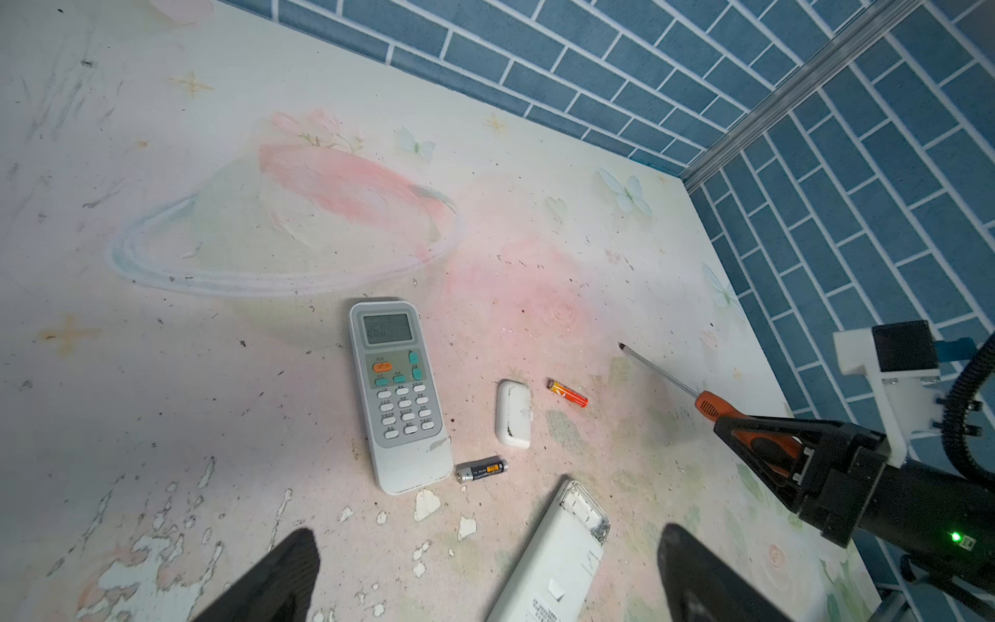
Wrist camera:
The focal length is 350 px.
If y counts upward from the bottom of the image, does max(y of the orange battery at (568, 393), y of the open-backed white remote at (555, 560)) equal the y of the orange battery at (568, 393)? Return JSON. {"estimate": "yes"}
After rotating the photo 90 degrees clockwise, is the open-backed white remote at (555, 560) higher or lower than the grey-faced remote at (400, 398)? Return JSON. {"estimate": "lower"}
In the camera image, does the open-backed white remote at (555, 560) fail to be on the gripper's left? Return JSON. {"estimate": "yes"}
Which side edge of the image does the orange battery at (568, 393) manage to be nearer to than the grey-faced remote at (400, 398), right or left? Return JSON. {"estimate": "right"}
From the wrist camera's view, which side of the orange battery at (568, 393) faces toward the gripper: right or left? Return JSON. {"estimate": "left"}
